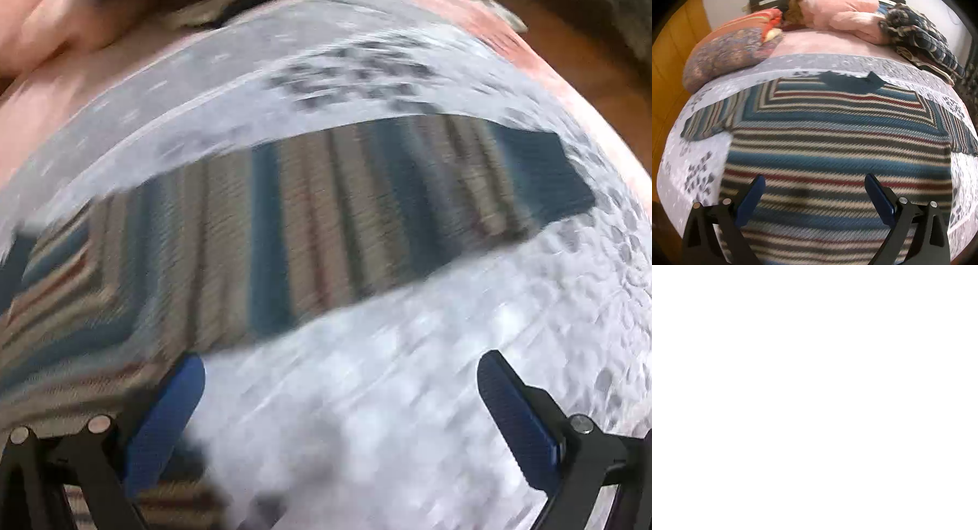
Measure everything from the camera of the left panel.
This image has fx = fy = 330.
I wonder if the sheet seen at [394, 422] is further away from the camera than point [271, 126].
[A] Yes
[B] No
B
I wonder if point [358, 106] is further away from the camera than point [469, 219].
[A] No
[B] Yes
B
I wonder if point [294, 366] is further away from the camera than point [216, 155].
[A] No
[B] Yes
A
